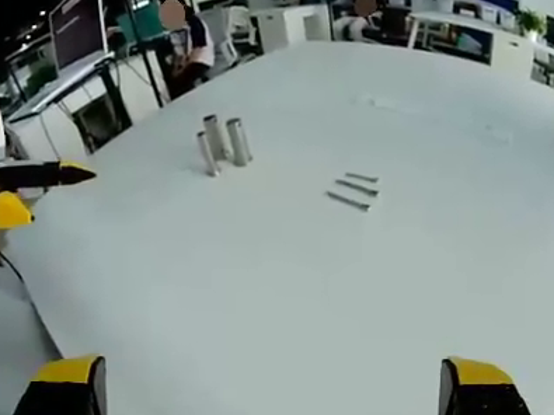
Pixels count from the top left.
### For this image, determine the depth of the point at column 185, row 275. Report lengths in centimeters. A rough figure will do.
About 27 cm

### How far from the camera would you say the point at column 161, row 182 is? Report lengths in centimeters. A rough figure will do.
About 41 cm

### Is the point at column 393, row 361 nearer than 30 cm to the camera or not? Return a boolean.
True

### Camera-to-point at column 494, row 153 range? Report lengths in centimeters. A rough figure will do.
About 35 cm

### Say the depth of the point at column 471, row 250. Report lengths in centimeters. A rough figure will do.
About 24 cm

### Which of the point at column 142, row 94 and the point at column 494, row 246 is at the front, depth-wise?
The point at column 494, row 246

